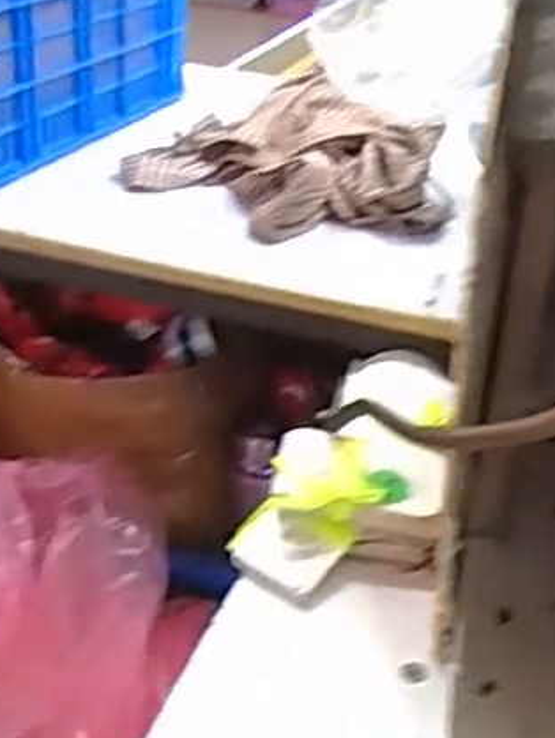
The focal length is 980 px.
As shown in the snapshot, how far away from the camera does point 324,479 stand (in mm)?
698

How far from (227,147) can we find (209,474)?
0.354m

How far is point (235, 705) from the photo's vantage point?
1.965 ft

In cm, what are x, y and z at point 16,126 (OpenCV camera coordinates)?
(-26.1, -24.5, 99.6)

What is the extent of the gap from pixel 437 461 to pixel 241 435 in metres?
0.411

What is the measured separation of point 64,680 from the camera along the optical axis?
0.900 meters

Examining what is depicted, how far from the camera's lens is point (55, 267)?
3.046 feet

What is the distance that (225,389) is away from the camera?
3.482 feet

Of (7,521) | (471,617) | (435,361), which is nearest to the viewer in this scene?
(471,617)

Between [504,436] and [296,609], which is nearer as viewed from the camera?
[504,436]

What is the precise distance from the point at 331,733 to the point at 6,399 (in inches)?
24.52

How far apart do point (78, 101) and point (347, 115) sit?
0.294 meters

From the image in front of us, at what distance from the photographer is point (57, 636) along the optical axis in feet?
2.976

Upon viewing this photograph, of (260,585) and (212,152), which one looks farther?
(212,152)

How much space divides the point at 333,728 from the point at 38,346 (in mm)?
623

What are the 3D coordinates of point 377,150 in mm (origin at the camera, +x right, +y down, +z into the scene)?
(102, -225, 991)

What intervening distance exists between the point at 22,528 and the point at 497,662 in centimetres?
51.0

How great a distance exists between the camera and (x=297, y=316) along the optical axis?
87.2 cm

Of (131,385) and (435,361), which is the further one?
(131,385)

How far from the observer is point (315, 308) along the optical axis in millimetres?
859

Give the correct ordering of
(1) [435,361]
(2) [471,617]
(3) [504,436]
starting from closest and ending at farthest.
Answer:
(3) [504,436], (2) [471,617], (1) [435,361]

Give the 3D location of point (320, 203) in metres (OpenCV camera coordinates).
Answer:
(0.043, -0.163, 0.956)

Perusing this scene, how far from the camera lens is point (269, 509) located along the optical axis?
2.287 feet
